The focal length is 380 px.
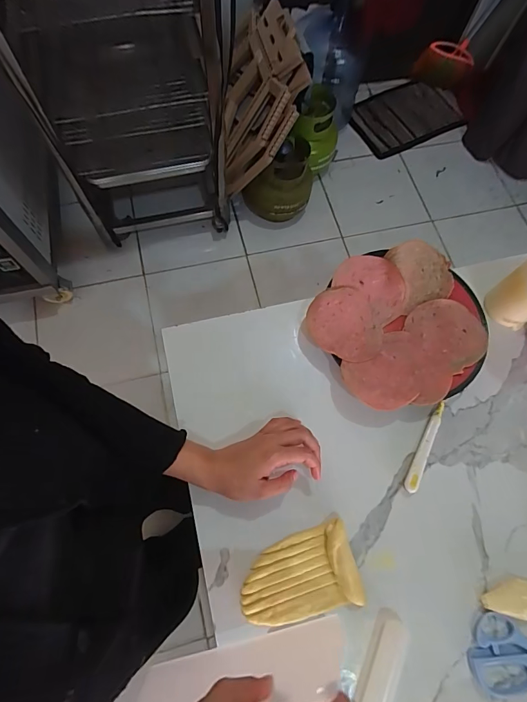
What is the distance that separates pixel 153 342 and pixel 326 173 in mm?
1067

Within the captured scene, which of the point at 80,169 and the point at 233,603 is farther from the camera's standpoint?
the point at 80,169

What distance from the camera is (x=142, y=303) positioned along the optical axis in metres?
1.46

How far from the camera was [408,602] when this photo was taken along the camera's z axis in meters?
0.41

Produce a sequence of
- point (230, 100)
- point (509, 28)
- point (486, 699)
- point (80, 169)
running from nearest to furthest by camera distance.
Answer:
1. point (486, 699)
2. point (80, 169)
3. point (230, 100)
4. point (509, 28)

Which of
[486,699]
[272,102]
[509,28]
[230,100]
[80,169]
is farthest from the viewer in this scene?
[509,28]

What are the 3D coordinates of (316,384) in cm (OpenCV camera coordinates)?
(6.8, 4.3, 49.0)

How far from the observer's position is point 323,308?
0.50 meters

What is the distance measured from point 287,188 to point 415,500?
1.25m

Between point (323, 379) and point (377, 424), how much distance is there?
88 millimetres

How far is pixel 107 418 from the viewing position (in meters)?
0.41

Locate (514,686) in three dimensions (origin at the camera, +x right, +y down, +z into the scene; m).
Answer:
(0.257, 0.344, 0.389)

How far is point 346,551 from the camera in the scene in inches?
16.20

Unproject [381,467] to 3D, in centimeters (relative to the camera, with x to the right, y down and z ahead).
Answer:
(14.4, 14.2, 46.4)

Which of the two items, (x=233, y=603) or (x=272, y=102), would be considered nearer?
(x=233, y=603)

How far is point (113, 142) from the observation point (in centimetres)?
108.3

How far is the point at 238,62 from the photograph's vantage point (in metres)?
1.38

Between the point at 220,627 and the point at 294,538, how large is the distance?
11.7 centimetres

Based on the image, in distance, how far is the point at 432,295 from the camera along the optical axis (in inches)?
20.87

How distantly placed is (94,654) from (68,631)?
4.3 cm

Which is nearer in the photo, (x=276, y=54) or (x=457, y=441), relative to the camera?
(x=457, y=441)

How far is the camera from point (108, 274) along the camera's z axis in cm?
147.5

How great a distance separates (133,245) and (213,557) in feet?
4.37
